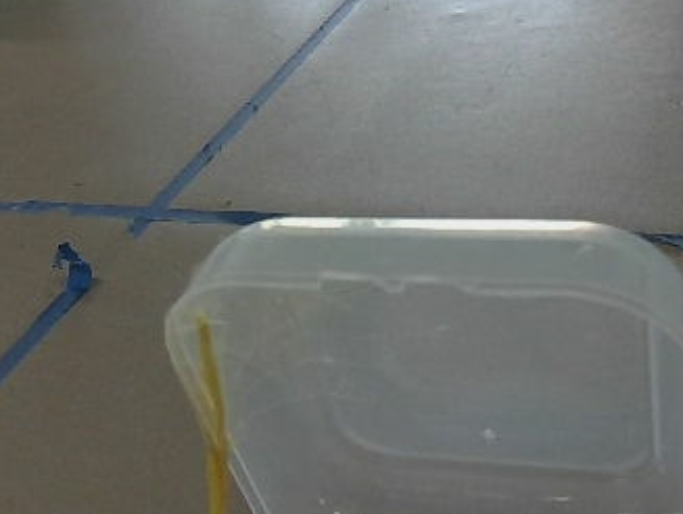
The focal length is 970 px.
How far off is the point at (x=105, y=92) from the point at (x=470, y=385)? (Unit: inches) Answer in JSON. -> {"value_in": 19.1}
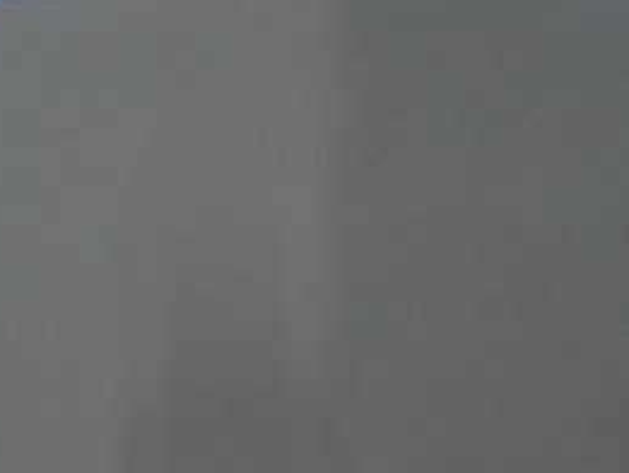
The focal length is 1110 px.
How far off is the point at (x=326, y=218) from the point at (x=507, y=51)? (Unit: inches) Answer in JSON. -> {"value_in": 2.4}
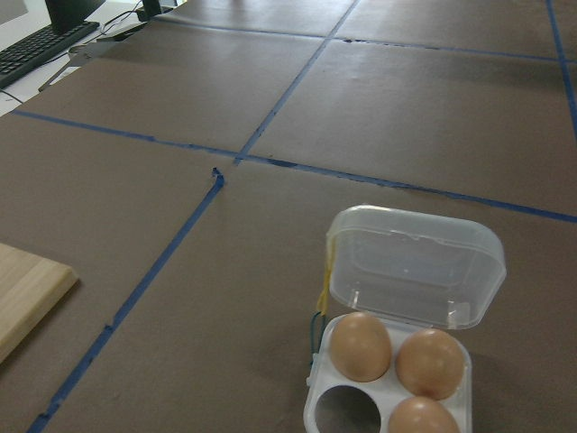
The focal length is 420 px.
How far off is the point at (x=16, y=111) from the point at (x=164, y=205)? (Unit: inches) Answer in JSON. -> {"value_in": 14.9}
